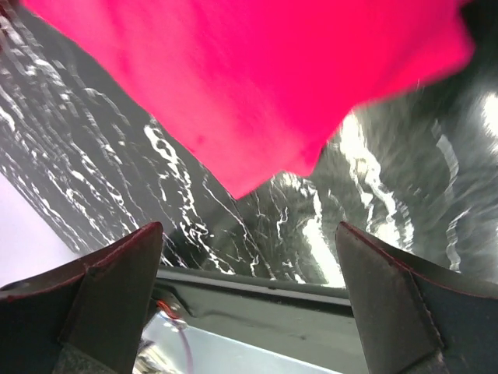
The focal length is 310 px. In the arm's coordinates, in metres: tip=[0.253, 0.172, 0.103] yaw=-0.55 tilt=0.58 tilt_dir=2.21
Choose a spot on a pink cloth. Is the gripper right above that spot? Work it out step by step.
Pink cloth: at (223, 83)
Where the gripper would land: (312, 154)
Error right in the image ≈ -0.057 m
Error up in the image ≈ 0.043 m
Image right, in the arm's axes = (cos(yaw), sin(yaw)) = (cos(-0.55), sin(-0.55)) = (0.853, -0.523)
Image up, in the arm's axes = (-sin(yaw), cos(yaw)) = (0.523, 0.853)
Move = error right × image right + error up × image up = -0.057 × (0.853, -0.523) + 0.043 × (0.523, 0.853) = (-0.026, 0.066) m
Target = tip + move = (0.253, 0.172) + (-0.026, 0.066) = (0.227, 0.238) m
Length of the move = √((-0.026)² + 0.066²) = 0.071 m
Lined up (within 0.02 m)? 0.071 ≥ 0.02, so no
